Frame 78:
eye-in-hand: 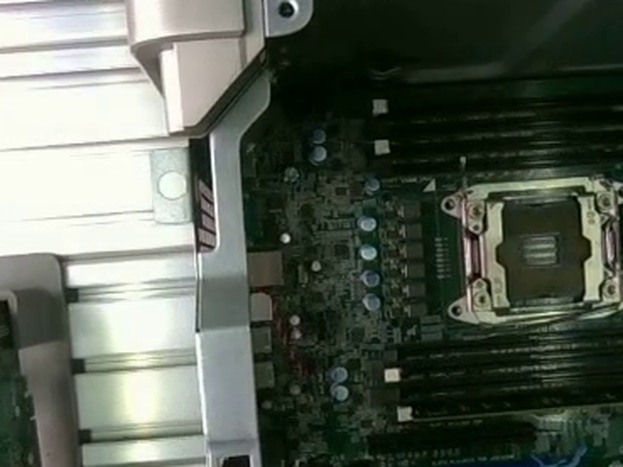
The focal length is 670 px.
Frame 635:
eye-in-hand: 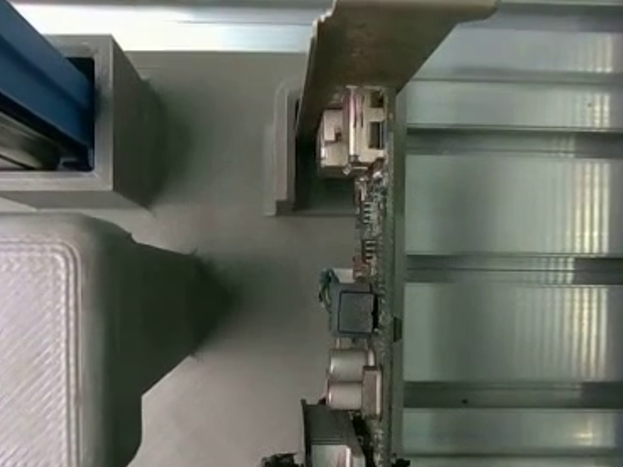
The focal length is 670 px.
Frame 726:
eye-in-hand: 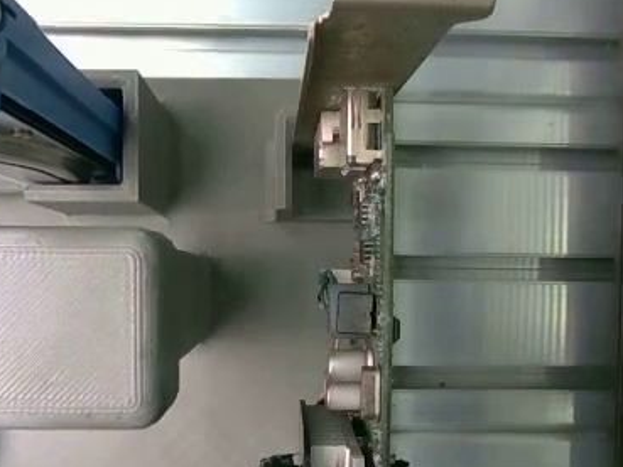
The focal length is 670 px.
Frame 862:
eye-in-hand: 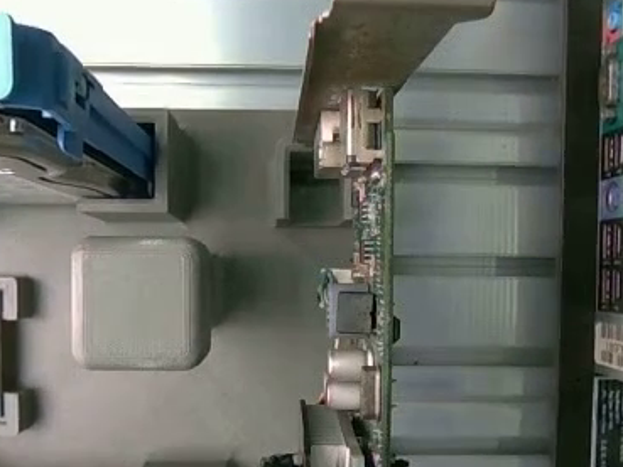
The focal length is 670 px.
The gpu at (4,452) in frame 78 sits 30 cm from the camera.
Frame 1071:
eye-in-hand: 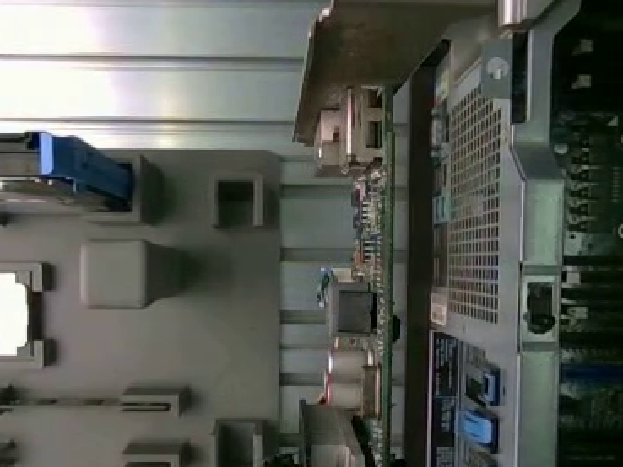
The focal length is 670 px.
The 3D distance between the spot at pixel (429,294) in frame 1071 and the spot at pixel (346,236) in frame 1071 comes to 6 cm.
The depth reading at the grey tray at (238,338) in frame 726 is 23 cm.
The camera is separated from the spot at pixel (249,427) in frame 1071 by 40 cm.
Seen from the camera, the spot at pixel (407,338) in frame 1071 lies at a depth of 41 cm.
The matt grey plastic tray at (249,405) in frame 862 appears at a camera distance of 28 cm.
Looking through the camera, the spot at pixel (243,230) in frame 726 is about 23 cm away.
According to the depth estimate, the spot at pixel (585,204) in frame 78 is 35 cm from the camera.
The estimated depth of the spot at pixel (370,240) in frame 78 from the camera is 35 cm.
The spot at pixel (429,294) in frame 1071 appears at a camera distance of 41 cm.
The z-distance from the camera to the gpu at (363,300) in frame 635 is 13 cm.
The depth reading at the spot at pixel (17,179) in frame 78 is 37 cm.
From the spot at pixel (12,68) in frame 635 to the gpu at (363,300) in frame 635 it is 8 cm.
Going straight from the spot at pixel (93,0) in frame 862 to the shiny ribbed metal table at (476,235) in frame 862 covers 19 cm.
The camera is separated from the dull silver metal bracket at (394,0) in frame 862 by 10 cm.
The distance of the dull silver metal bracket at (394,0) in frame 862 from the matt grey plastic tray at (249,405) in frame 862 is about 21 cm.
